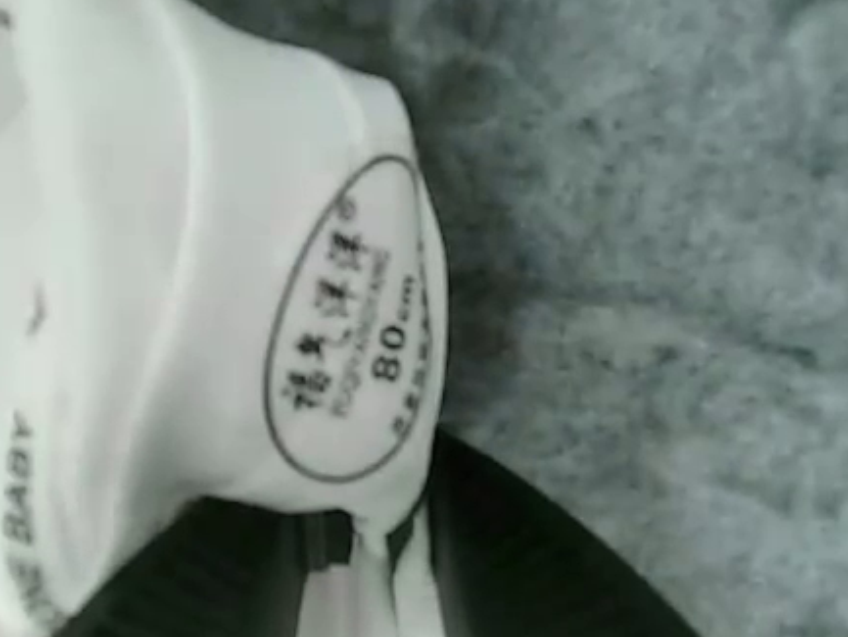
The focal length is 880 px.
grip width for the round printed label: 1.7 centimeters
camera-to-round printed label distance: 9.5 centimeters
